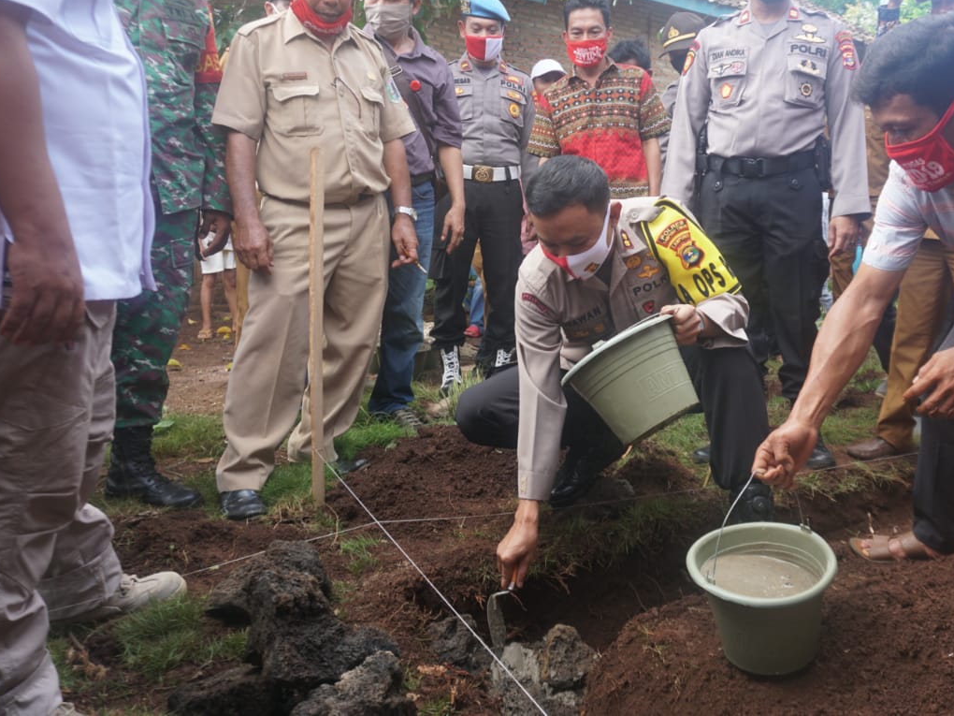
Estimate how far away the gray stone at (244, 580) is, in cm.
251.8
